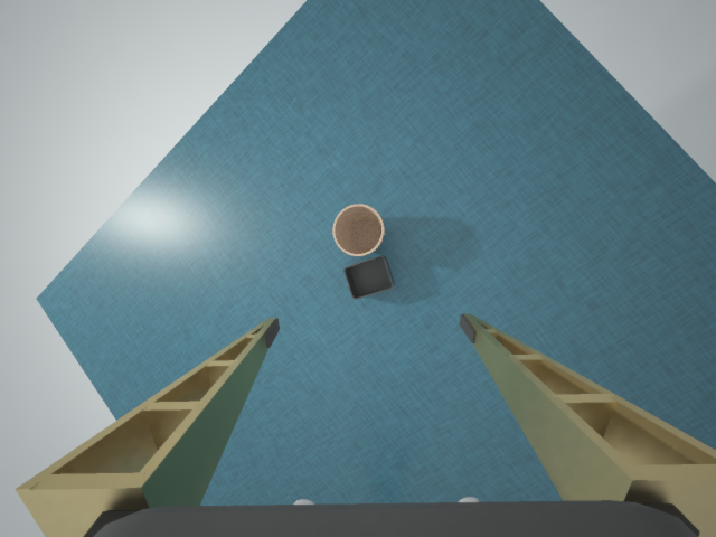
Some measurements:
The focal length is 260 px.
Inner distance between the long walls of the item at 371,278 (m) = 0.052
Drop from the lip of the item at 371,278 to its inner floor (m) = 0.040
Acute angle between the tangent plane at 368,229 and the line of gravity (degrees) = 90
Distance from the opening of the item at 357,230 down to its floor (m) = 0.072
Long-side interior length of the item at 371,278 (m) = 0.066
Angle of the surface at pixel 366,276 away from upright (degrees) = 90
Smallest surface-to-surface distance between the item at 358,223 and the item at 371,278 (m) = 0.009
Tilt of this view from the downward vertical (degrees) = 11
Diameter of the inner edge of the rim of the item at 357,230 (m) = 0.071
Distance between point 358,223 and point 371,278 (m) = 0.100
